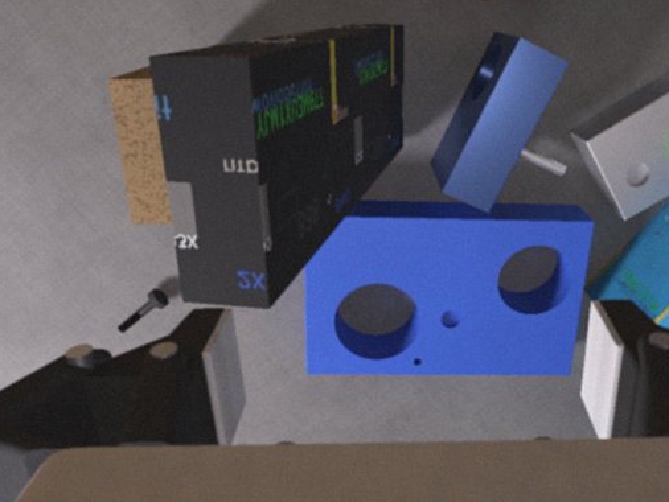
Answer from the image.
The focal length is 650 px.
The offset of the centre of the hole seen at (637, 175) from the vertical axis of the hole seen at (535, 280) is 7 cm.
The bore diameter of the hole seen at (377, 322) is 5 cm.
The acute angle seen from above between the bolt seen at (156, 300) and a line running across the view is 41 degrees.
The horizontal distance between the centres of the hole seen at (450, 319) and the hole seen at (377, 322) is 4 cm.
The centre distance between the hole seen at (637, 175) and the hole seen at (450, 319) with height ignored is 12 cm.
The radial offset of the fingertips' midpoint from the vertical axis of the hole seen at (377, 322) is 9 cm.
